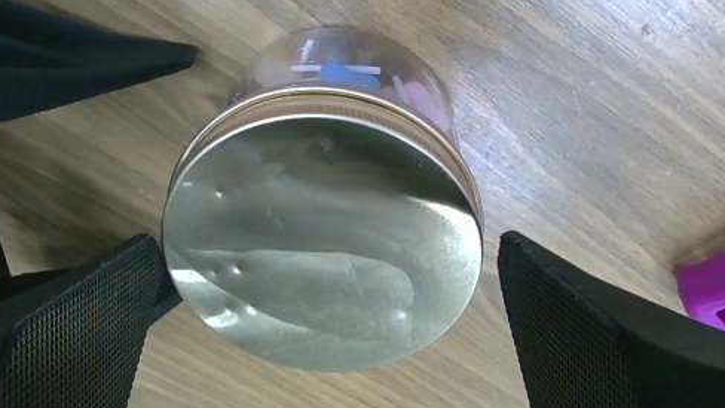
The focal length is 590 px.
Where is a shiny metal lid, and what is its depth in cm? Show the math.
Position in the image: (323, 242)
Endpoints: (164, 229), (480, 229)
Apparent size = 480 − 164 = 316 px
Physical size ≈ 7.9 cm
Distance from the camera = focal length × physical size ÷ apparent size = 590 × 7.9 ÷ 316 = 14.8 cm
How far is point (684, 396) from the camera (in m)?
0.07
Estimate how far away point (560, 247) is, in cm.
22.4
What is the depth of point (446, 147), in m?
0.14
